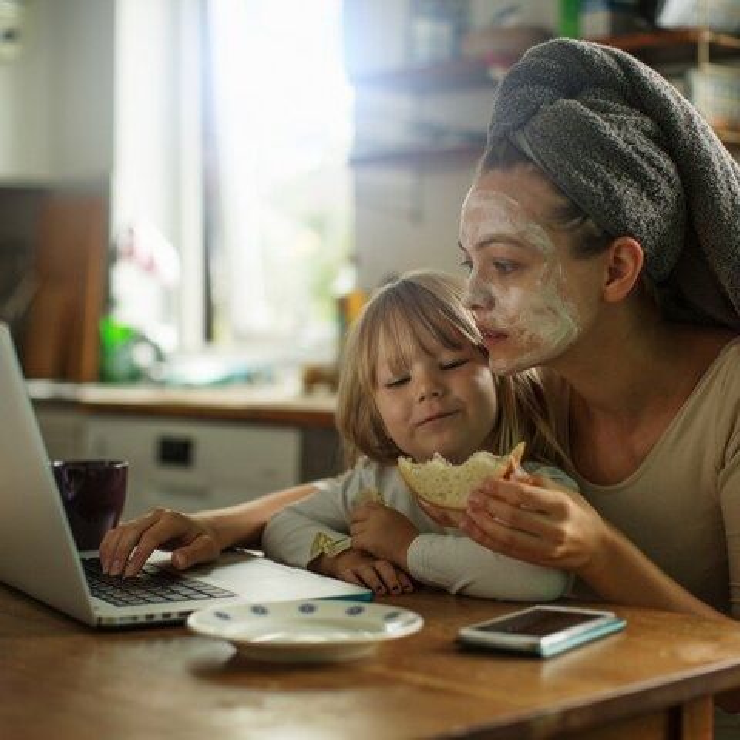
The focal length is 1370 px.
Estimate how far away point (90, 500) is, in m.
1.616
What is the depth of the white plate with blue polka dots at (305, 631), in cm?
110.6
